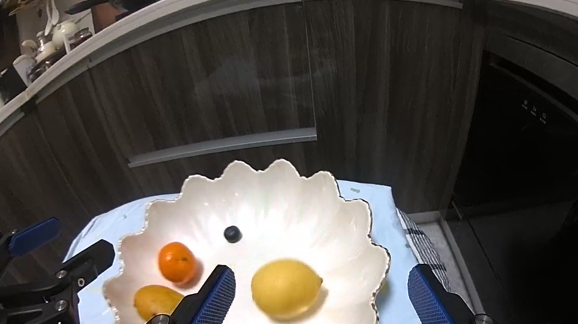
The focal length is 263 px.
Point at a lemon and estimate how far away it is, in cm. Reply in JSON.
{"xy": [286, 289], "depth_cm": 20.4}
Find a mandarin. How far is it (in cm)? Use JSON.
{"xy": [177, 261], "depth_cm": 24.8}
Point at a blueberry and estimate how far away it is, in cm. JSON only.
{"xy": [232, 234], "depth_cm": 30.2}
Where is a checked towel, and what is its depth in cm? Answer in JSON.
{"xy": [424, 247], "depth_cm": 29.0}
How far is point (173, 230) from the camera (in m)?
0.288
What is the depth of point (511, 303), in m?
0.447
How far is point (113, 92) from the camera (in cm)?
48.7
